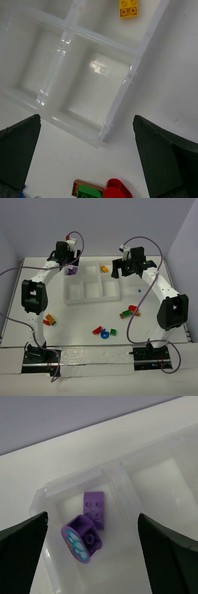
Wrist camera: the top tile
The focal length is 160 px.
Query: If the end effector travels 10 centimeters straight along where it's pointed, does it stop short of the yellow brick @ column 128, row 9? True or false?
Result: true
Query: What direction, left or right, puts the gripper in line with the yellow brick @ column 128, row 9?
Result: right
